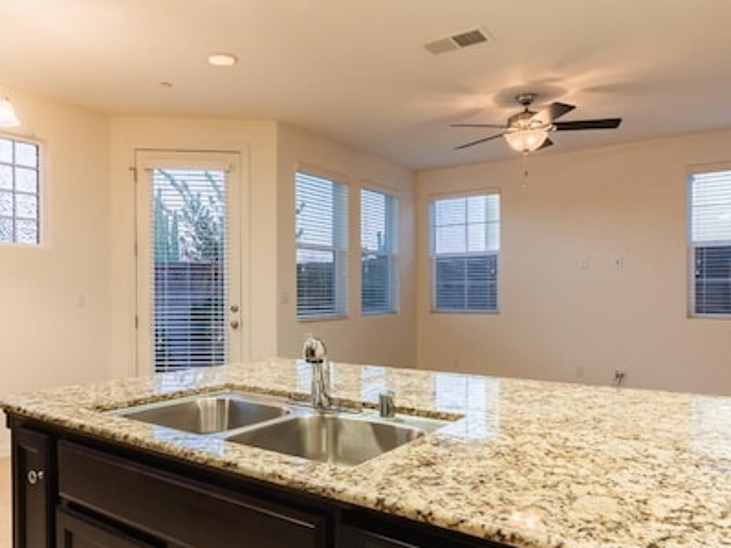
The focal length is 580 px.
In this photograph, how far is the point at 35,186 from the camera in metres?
4.20

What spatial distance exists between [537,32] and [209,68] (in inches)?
79.5

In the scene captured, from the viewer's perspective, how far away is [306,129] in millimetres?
5349

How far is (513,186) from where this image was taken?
6.79 metres

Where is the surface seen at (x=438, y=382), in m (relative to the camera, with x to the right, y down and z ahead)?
(0.23, 0.36, 1.91)

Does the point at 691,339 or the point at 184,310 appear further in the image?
the point at 691,339

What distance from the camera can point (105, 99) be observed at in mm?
4306

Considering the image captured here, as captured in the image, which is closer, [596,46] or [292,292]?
[596,46]

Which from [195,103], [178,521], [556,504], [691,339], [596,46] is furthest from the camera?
[691,339]

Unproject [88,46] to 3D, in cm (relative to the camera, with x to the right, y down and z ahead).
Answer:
(-167, -136, 339)

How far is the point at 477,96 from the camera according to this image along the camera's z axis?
4613mm

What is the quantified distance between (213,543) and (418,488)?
45 cm

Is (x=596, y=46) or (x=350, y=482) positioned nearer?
(x=350, y=482)

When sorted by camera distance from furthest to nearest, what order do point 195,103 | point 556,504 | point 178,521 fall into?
point 195,103, point 178,521, point 556,504

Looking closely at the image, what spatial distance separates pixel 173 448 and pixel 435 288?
6.37 metres

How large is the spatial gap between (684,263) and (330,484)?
5.92m

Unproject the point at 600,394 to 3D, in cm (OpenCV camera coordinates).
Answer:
(66, 35, 172)

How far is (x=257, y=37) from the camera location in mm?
3423

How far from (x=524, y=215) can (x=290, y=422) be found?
5.64 metres

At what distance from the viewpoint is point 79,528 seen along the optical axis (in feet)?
4.20

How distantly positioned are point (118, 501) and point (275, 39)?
2947 millimetres

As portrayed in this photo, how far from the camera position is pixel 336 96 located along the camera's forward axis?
4.51 meters

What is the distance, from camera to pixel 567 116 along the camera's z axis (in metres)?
5.34
